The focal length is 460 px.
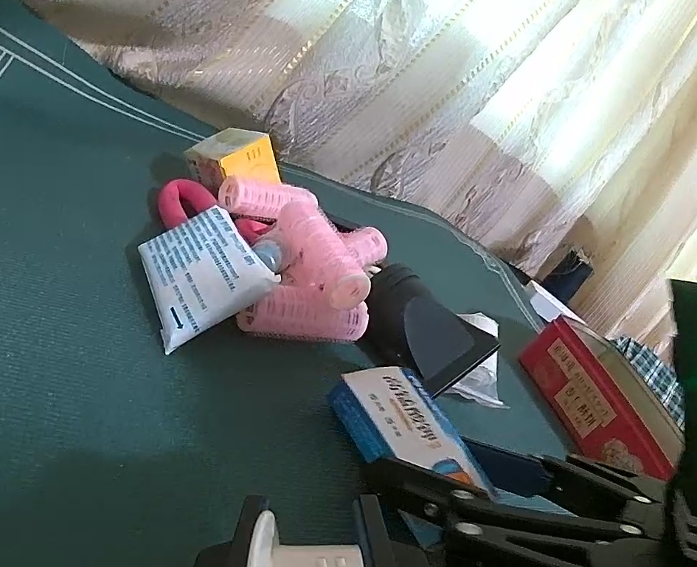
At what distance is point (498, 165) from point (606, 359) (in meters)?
0.324

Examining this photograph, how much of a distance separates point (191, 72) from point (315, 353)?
1.140ft

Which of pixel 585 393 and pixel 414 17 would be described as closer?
pixel 585 393

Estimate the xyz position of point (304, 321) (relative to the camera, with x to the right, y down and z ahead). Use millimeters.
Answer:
(-22, 19, 232)

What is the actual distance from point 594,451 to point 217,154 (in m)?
0.371

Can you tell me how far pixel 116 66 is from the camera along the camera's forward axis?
39.8 cm

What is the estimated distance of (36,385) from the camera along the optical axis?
137 mm

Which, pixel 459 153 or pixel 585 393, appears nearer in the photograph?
pixel 585 393

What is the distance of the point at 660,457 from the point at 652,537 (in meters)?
0.232

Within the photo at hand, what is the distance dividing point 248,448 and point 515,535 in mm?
107

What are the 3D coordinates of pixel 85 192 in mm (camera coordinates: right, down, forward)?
(-172, -70, 265)

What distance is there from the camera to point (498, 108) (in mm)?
585

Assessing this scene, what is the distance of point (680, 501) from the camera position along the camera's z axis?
3.64 inches

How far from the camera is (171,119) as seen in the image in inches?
17.96

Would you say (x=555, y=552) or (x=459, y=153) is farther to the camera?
(x=459, y=153)

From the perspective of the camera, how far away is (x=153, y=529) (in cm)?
11.8

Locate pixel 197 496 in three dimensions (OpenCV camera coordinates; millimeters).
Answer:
(-52, 72, 137)

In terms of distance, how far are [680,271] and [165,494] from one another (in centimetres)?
105.1

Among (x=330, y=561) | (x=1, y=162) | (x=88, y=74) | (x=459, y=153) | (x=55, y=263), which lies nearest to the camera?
(x=330, y=561)

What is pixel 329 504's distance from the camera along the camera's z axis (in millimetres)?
163

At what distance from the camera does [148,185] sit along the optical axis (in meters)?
0.314

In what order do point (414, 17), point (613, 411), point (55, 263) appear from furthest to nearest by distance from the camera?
point (414, 17), point (613, 411), point (55, 263)

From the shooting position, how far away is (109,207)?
0.264 metres
